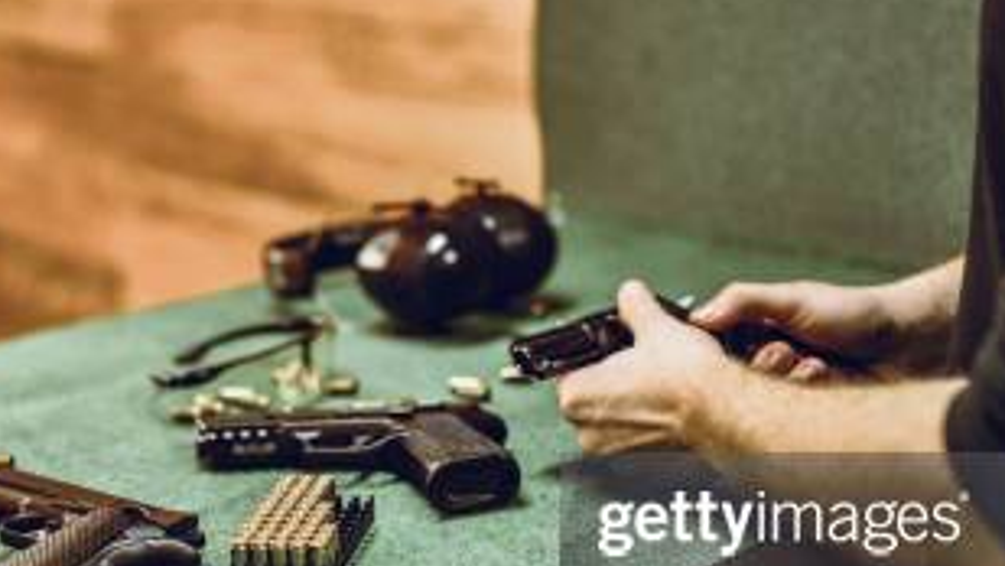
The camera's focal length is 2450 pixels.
Could you figure out which of the black pistol in hand located at (619, 339) and the point at (291, 261) is farther away? Answer in a sentence. It's the point at (291, 261).
What's the range from the camera to the pistol on table located at (375, 447) in metres? Answer in a sentence. It's 1.42 m away.
Of the point at (671, 476) and the black ear protection muff located at (427, 255), which has the smaller depth? Answer in a sentence. The point at (671, 476) is the nearer one.
camera to the point at (879, 213) distance pls
Answer in metres. Answer in a sentence. It's 1.82 m away.
Judging from the image, how far is the black pistol in hand located at (619, 339) from the pistol on table located at (375, 447) in metres? Tell me briefly. 0.15 m
depth from camera for the point at (765, 239)
Answer in metres. Tell me briefly. Maybe 1.91 m.
Distance between the black ear protection muff located at (427, 255) and the point at (765, 239) please
Answer in metres. Tell me briefly. 0.36 m or so.
